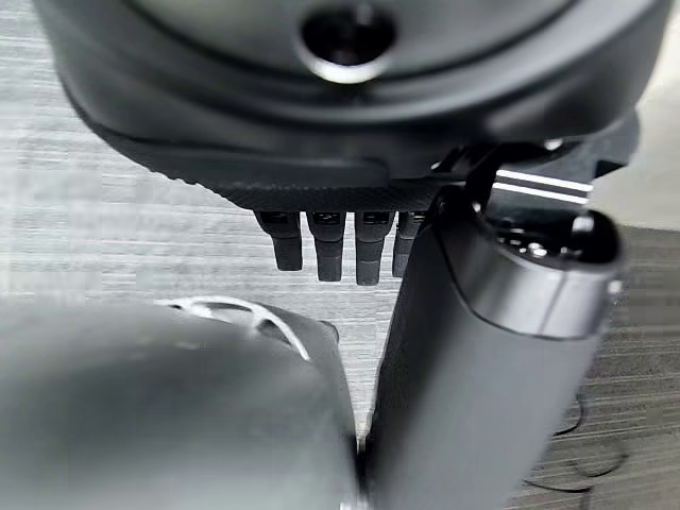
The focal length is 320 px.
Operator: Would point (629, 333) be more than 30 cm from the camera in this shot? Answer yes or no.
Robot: Yes
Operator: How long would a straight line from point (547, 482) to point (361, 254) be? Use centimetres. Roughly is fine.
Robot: Measured point to point, point (547, 482) and point (361, 254) are 72 cm apart.
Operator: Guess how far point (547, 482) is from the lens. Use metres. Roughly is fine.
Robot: Measured from the camera, point (547, 482) is 0.62 m away.
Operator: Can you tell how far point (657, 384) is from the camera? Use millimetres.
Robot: Point (657, 384) is at a depth of 677 mm.
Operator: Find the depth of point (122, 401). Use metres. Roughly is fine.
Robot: In this image, the depth of point (122, 401) is roughly 0.07 m.
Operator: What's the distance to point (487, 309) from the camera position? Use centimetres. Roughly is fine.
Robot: In camera coordinates, point (487, 309) has a depth of 6 cm.
